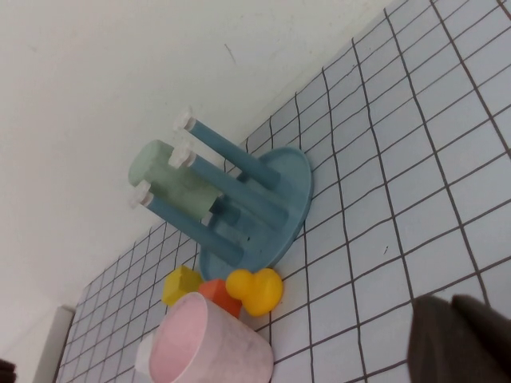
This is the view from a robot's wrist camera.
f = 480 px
width across the yellow duck at pixel (259, 290) (meters) = 0.047
proximity winner the yellow block at pixel (184, 281) vs the yellow duck at pixel (259, 290) = yellow duck
3D dist the yellow block at pixel (184, 281) to the yellow duck at pixel (259, 290) (meters) = 0.131
